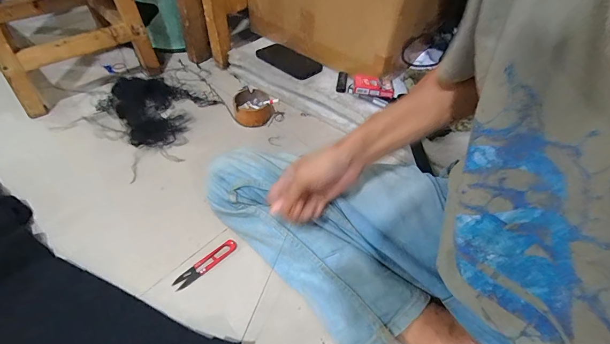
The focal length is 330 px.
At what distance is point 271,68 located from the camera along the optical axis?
800 mm

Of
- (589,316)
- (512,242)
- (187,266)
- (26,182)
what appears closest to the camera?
(589,316)

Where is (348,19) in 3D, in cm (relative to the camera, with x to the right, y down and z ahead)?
(9.2, -32.5, 70.4)

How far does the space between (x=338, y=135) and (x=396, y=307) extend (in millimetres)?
380

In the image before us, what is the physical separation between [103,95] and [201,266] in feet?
1.749

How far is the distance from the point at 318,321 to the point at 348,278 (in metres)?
0.075

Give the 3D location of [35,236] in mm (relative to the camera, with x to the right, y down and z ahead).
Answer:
(-435, 103, 533)

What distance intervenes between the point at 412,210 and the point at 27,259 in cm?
57.6

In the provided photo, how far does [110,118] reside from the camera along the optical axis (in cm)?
73.5

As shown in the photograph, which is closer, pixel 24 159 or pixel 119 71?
pixel 24 159

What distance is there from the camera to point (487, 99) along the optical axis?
274mm

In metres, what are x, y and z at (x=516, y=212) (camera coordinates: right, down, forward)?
(0.192, 0.037, 0.300)

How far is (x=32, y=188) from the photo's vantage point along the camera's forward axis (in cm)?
58.9

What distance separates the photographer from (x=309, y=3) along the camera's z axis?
73.3 cm

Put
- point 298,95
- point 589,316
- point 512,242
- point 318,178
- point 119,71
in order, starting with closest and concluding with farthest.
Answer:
point 589,316
point 512,242
point 318,178
point 298,95
point 119,71

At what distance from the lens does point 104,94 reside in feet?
2.586

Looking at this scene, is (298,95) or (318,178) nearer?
(318,178)

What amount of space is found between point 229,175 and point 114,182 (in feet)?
0.902

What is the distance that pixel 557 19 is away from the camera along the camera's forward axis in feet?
0.757

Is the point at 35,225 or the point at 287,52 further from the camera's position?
the point at 287,52

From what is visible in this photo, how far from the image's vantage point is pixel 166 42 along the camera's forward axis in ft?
3.086

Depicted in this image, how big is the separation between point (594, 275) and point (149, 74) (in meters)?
0.922

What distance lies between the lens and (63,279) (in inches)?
19.02
